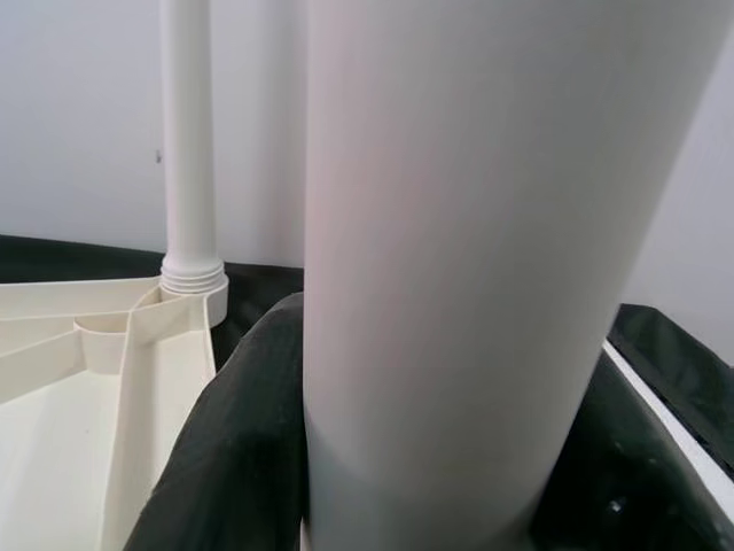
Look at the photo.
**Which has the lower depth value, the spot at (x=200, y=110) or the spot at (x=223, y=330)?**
The spot at (x=200, y=110), it seems.

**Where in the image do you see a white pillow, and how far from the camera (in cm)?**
This photo doesn't show any white pillow.

